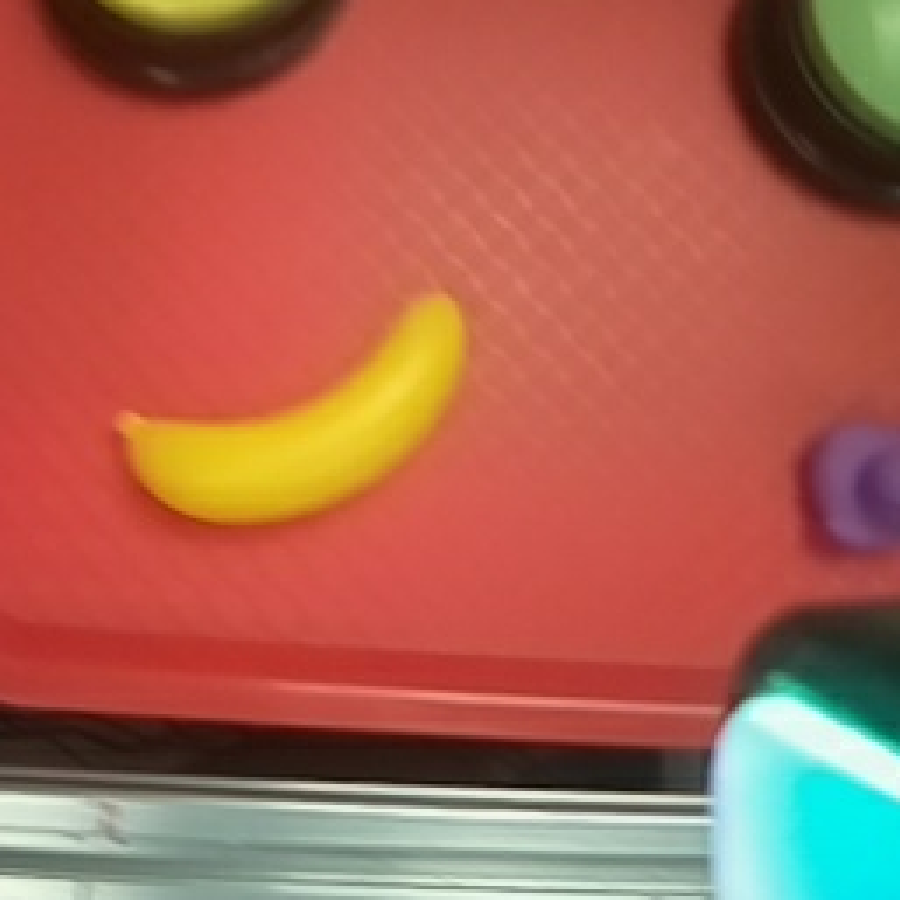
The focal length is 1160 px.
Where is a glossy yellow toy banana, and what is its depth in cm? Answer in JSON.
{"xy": [306, 460], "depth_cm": 27.2}
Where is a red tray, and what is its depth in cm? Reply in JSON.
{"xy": [509, 131], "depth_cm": 30.8}
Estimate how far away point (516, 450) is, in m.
0.294
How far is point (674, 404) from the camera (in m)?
0.296
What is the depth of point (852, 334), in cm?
30.0
